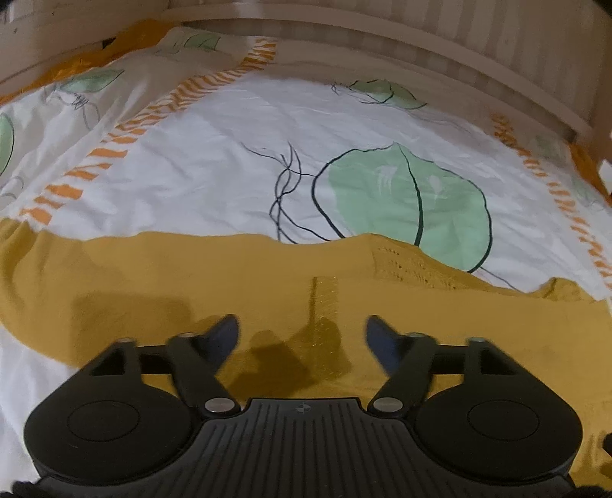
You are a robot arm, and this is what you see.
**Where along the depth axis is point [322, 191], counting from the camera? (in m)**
0.31 metres

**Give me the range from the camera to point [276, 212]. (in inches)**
10 inches

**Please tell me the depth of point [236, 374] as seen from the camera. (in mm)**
149 millimetres

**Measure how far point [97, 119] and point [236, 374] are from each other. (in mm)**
482 millimetres

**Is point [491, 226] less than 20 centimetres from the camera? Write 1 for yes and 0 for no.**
0

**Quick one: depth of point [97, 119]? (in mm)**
352 millimetres

